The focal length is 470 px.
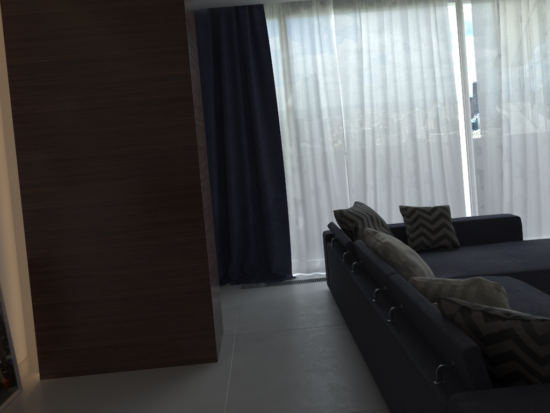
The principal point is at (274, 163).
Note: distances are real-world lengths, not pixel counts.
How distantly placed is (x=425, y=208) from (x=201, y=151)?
197 centimetres

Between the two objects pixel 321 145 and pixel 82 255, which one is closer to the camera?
pixel 82 255

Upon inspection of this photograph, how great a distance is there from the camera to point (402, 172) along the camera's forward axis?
4516mm

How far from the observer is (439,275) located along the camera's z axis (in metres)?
3.14

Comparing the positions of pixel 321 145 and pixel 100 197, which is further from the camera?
pixel 321 145

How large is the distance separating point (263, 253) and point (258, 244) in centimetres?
10

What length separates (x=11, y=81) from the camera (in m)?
2.72

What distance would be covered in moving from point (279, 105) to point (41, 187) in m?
2.31

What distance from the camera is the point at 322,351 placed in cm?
283

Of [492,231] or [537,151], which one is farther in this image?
[537,151]

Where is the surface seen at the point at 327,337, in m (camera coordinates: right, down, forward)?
(0.33, 1.11, 3.02)

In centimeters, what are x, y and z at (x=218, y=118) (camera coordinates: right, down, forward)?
(-53, -43, 444)

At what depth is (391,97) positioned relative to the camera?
453 cm

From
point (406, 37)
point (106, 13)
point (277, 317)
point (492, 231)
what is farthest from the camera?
point (406, 37)

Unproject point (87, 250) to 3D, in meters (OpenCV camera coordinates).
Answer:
(-1.09, 0.51, 2.77)

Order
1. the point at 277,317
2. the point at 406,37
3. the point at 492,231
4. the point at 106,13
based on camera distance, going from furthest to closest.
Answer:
1. the point at 406,37
2. the point at 492,231
3. the point at 277,317
4. the point at 106,13

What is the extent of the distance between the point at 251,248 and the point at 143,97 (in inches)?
83.7

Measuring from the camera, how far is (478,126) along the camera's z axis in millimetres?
4713

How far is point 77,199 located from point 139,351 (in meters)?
0.97

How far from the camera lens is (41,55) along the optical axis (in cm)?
273

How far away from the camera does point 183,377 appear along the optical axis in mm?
2659

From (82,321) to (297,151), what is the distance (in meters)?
2.38

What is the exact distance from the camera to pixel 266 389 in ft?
8.01
